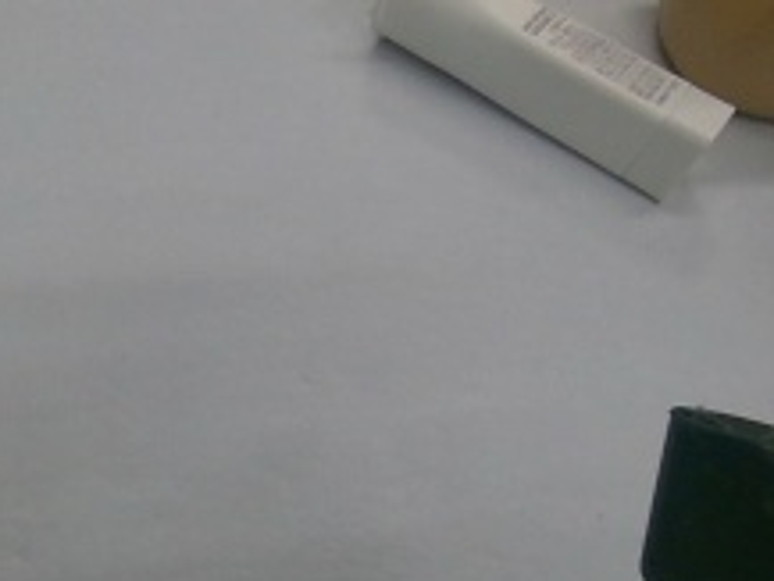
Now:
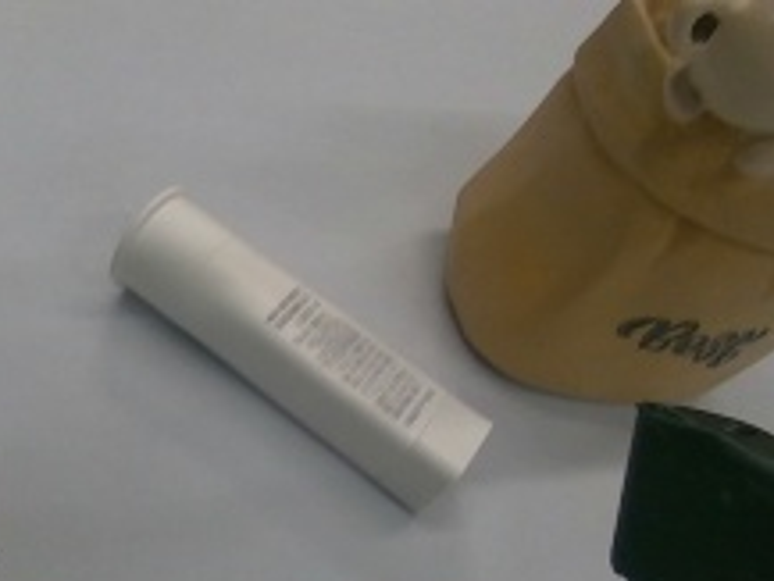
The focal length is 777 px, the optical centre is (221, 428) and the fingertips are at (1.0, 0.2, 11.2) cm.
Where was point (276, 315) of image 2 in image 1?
[530, 25]
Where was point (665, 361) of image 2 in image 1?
out of view
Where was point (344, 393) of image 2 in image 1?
[597, 82]
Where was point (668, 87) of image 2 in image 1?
out of view
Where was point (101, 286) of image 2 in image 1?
[356, 40]
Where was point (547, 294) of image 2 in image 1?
out of view
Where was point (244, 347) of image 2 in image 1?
[498, 62]
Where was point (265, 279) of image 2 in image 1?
[513, 5]
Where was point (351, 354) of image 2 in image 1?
[600, 54]
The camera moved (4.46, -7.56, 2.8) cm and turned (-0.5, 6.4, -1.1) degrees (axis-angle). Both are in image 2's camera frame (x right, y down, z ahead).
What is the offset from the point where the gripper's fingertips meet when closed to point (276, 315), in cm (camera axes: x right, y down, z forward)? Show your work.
Same point in image 1: (530, 25)
Lens distortion: small
Without the rotation = (530, 25) rotated by (0.5, -6.4, 1.1) degrees = (442, 37)
Disparity in y = 37 - 315 = -278 px
Pixels from centre = 37 - 428 = -391 px
Depth = (focal length * move down - pixels from centre * move ahead) / disparity = (777 * (-7.56) - (-391) * 2.8) / (-278) = (-5874.12 - (-1094.8)) / (-278) = -4779.32 / (-278) = 17.2 cm
Right of the camera = (x - centre x) * depth / focal length = (276 - 221) * 17.2 / 777 = 1.2 cm
Down from the camera = (y - centre y) * depth / focal length = (315 - 428) * 17.2 / 777 = -2.5 cm
Offset = (right, down, depth) - fingertips = (1.2, -2.5, 17.2) - (1.0, 0.2, 11.2) = (0.2, -2.7, 6.0) cm
Between the fingers? no
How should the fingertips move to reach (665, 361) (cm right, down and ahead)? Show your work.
Same point in image 1: out of view, so can't triangulate
Depth: about 18.0 cm
Right of the camera = (x - centre x) * depth / focal length = (665 - 221) * 18.0 / 777 = 10.3 cm
Down from the camera = (y - centre y) * depth / focal length = (361 - 428) * 18.0 / 777 = -1.6 cm
Offset = (right, down, depth) - fingertips = (10.3, -1.6, 18.0) - (1.0, 0.2, 11.2) = (9.3, -1.8, 6.8) cm
Between the fingers? no
